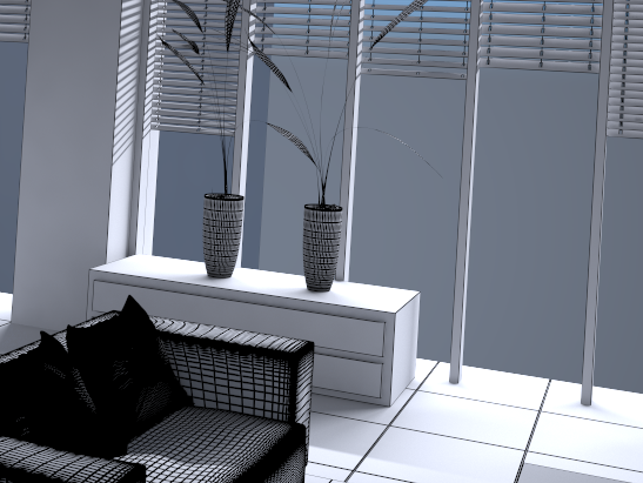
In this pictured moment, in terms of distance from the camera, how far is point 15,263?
6.09 m

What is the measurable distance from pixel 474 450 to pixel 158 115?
270 cm

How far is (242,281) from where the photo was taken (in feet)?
18.3

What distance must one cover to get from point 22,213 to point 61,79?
827 mm

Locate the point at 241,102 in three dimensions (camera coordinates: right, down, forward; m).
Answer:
(-0.45, -0.78, 5.83)

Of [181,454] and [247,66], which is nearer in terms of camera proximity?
[181,454]

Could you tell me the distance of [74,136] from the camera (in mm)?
5876

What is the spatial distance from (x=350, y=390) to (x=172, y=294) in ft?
3.38

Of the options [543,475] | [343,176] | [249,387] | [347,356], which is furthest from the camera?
[343,176]

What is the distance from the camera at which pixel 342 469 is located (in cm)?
437

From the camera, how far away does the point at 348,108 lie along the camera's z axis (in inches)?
223

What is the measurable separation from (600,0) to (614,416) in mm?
2056

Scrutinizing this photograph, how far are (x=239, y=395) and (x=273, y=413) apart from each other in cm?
14

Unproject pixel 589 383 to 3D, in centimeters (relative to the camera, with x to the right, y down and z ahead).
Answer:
(133, 69, 549)

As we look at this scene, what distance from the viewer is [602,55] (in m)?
5.23

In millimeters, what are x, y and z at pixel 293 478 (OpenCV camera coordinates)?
(-103, 797, 3743)

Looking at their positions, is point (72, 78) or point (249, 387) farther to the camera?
point (72, 78)

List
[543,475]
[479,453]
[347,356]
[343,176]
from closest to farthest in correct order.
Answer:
[543,475], [479,453], [347,356], [343,176]

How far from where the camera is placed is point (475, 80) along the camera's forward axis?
5.44 m

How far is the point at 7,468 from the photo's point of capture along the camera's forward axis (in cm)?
264

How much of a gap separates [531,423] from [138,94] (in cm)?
279

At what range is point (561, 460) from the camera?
15.4ft

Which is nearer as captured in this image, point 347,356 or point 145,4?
point 347,356
